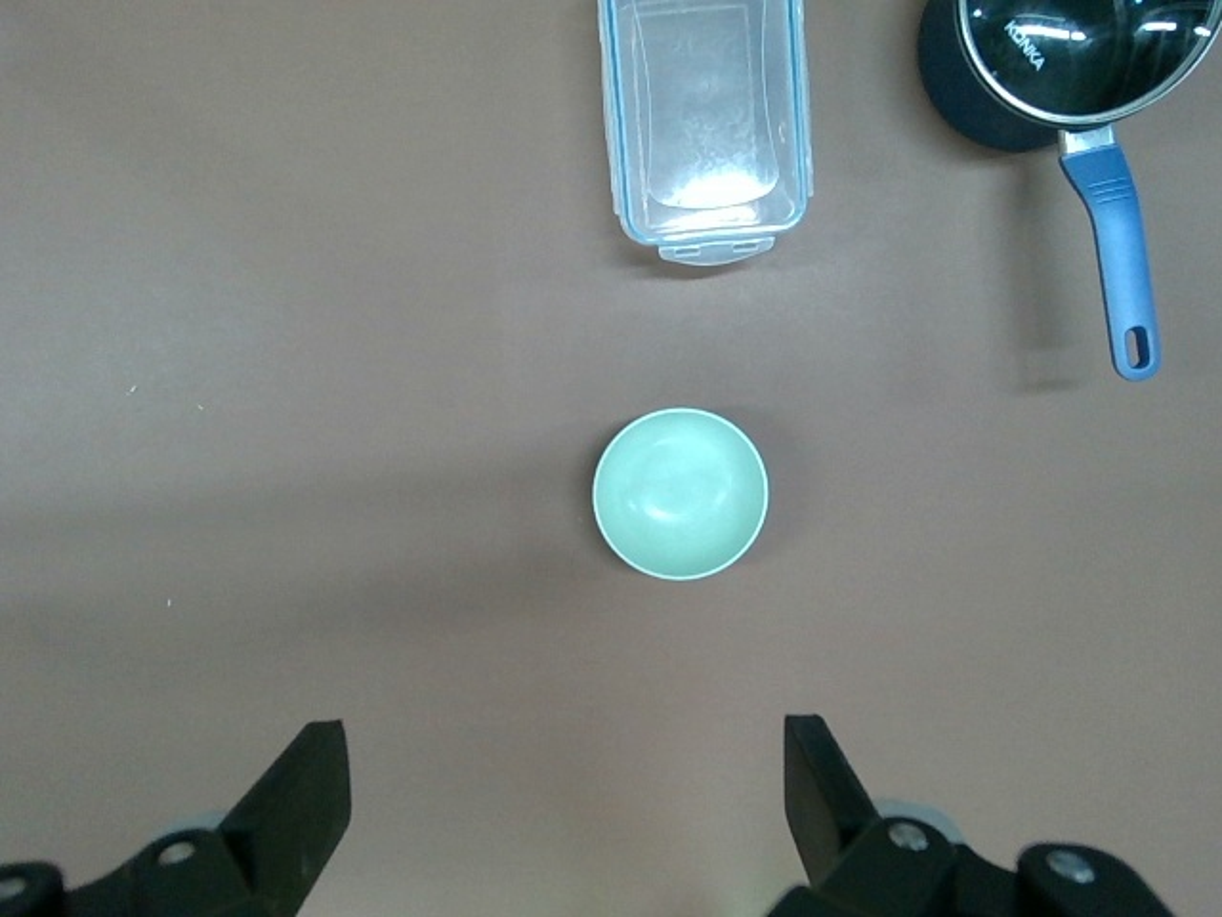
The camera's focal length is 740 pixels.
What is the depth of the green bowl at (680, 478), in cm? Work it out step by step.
Actual span ~ 14.0 cm
Opposite edges: (594, 494), (768, 494)
Apparent span = 768 - 594 = 174 px
Distance = focal length * actual span / apparent span = 740 * 14.0 / 174 = 59.5 cm
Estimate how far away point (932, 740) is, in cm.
64.2
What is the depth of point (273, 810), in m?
0.12
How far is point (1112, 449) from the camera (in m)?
0.60
